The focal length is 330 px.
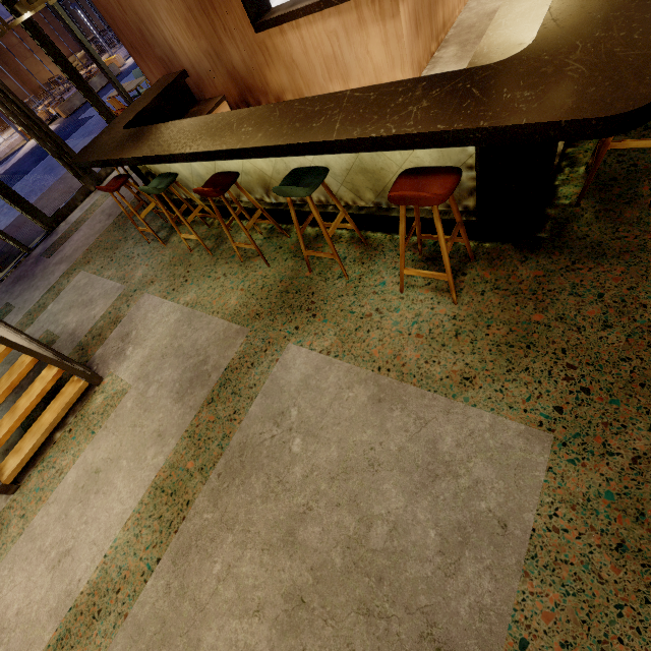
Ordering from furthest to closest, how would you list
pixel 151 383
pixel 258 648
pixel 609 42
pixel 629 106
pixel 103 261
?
pixel 103 261, pixel 151 383, pixel 258 648, pixel 609 42, pixel 629 106

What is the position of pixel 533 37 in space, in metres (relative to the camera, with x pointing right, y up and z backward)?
(1.66, 2.30, -2.60)

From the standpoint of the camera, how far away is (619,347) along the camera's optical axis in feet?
6.42

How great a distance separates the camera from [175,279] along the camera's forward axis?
4152 millimetres

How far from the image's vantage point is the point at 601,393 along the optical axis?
1.87 m

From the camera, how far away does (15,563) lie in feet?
9.02

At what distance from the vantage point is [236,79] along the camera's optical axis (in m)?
5.66

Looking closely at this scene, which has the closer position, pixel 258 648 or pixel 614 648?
pixel 614 648

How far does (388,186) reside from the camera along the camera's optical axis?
2.84m

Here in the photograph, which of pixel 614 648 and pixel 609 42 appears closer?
pixel 614 648

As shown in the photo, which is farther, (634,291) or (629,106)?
(634,291)

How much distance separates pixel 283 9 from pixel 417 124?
14.2 feet

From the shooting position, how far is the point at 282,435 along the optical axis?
2.46m

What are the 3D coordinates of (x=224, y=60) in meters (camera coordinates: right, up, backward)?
(-1.70, 4.44, -5.45)

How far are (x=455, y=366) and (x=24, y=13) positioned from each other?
212 inches

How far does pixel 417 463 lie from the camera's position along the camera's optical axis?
203cm

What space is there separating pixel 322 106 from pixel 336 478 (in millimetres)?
2652

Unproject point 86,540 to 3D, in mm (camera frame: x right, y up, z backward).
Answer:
(-1912, -1725, -2609)

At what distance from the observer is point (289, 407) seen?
257 centimetres

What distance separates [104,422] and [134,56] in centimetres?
704

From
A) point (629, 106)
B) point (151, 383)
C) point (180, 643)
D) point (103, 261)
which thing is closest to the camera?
point (629, 106)

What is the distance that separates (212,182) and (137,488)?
2.79m

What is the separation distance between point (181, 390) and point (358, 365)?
5.73 ft
